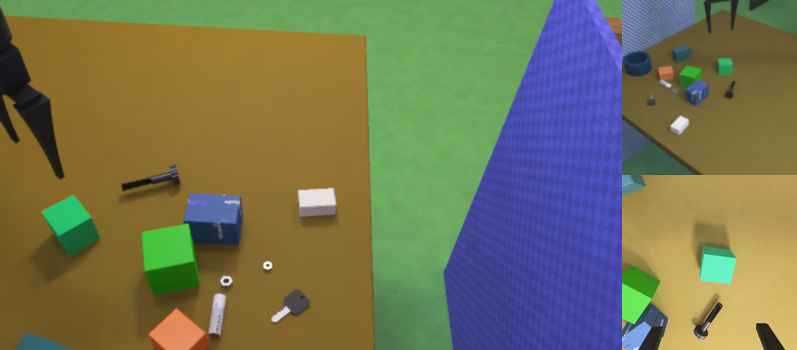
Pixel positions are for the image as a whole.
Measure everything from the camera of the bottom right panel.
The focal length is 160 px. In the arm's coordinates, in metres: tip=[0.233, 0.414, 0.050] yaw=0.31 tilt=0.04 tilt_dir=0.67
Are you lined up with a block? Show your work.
Block: pixel (717, 265)
Spot straight below the gripper: (704, 266)
Offset right in the picture ≈ 0.019 m
Offset up in the picture ≈ 0.001 m
Picture right, in the arm's axes = (cos(yaw), sin(yaw)) = (cos(0.31), sin(0.31)) = (0.952, 0.305)
Picture up, in the arm's axes = (-sin(yaw), cos(yaw)) = (-0.305, 0.952)
Move = offset right × picture right + offset up × picture up = 0.019 × (0.952, 0.305) + 0.001 × (-0.305, 0.952) = (0.018, 0.007) m
Target = tip + move = (0.233, 0.414) + (0.018, 0.007) = (0.251, 0.421) m
Length of the move = √(0.018² + 0.007²) = 0.019 m
Lined up (within 0.02 m)? 0.019 < 0.02, so yes
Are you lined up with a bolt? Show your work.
Bolt: pixel (702, 330)
Spot straight below the gripper: (704, 266)
Offset right in the picture ≈ -0.008 m
Offset up in the picture ≈ -0.143 m
Picture right, in the arm's axes = (cos(yaw), sin(yaw)) = (cos(0.31), sin(0.31)) = (0.952, 0.305)
Picture up, in the arm's axes = (-sin(yaw), cos(yaw)) = (-0.305, 0.952)
Move = offset right × picture right + offset up × picture up = -0.008 × (0.952, 0.305) + (-0.143) × (-0.305, 0.952) = (0.036, -0.139) m
Target = tip + move = (0.233, 0.414) + (0.036, -0.139) = (0.269, 0.275) m
Length of the move = √(0.036² + (-0.139)²) = 0.144 m
Lined up (within 0.02 m)? 0.144 ≥ 0.02, so no
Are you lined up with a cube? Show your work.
Cube: pixel (630, 295)
Spot straight below the gripper: (704, 266)
Offset right in the picture ≈ -0.110 m
Offset up in the picture ≈ -0.036 m
Picture right, in the arm's axes = (cos(yaw), sin(yaw)) = (cos(0.31), sin(0.31)) = (0.952, 0.305)
Picture up, in the arm's axes = (-sin(yaw), cos(yaw)) = (-0.305, 0.952)
Move = offset right × picture right + offset up × picture up = -0.110 × (0.952, 0.305) + (-0.036) × (-0.305, 0.952) = (-0.094, -0.068) m
Target = tip + move = (0.233, 0.414) + (-0.094, -0.068) = (0.139, 0.346) m
Length of the move = √((-0.094)² + (-0.068)²) = 0.116 m
Lined up (within 0.02 m)? 0.116 ≥ 0.02, so no
